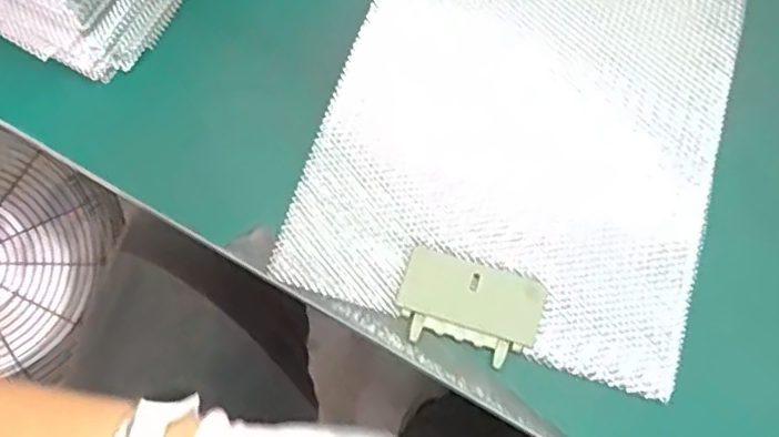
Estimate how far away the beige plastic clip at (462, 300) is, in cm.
40.5
